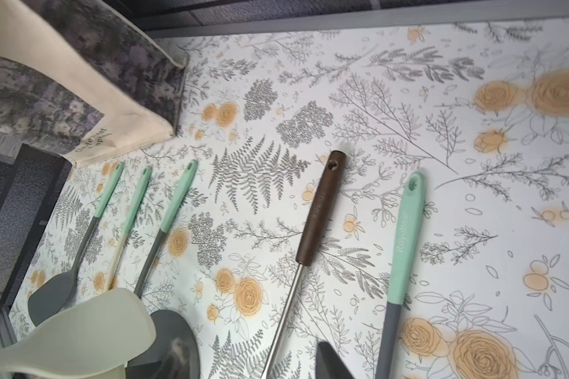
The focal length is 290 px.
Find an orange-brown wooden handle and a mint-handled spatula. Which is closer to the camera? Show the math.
Orange-brown wooden handle: pixel (335, 165), depth ≈ 31.2 cm
Mint-handled spatula: pixel (410, 216), depth ≈ 26.4 cm
Comparison: 26.4 < 31.2
Closer to the camera: mint-handled spatula
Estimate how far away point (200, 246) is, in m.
0.41
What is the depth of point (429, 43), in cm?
29.9
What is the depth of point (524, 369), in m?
0.20
